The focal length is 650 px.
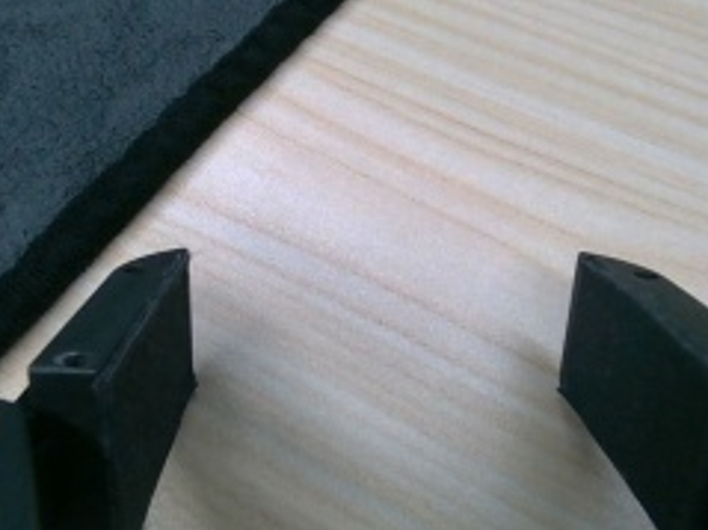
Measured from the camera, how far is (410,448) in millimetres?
103

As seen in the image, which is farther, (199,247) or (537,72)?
(537,72)

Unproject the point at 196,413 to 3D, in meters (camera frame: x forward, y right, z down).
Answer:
(0.104, -0.026, 0.024)

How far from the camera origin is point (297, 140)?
133 millimetres

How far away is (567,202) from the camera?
0.421 feet

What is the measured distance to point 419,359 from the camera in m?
0.111

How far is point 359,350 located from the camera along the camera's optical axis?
111 mm

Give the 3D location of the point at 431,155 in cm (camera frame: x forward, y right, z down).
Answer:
(13.3, 1.6, -2.2)

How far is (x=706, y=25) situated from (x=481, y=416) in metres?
0.114

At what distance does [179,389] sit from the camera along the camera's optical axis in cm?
9.1

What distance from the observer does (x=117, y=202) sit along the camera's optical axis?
123 millimetres

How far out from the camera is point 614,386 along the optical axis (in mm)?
81

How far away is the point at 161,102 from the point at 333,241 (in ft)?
0.162

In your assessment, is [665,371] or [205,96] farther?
[205,96]

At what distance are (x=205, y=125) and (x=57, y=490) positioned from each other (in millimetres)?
87

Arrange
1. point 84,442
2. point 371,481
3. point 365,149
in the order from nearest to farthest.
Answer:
point 84,442 < point 371,481 < point 365,149

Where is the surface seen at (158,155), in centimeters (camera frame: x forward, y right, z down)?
(12.9, -4.0, -2.2)

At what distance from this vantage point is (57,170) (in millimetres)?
125

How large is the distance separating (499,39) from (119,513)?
0.129 metres

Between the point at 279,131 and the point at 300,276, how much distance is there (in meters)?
0.035

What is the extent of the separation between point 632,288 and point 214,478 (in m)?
0.066

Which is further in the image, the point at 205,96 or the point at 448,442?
the point at 205,96

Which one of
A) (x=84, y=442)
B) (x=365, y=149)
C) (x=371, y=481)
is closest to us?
(x=84, y=442)
